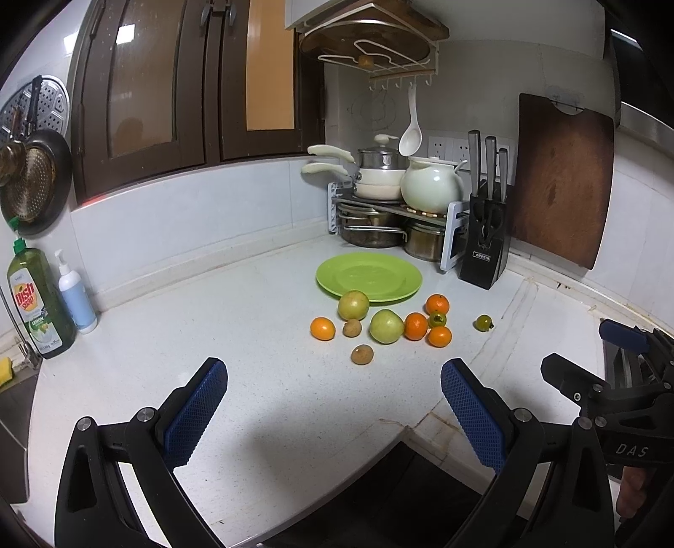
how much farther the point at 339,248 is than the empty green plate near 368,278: 17 cm
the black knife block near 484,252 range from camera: 50 cm
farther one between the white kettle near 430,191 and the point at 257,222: the point at 257,222
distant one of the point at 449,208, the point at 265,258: the point at 265,258
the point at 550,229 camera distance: 47 cm
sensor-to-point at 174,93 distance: 43 cm
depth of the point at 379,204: 65 cm
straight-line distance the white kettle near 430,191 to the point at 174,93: 69 cm
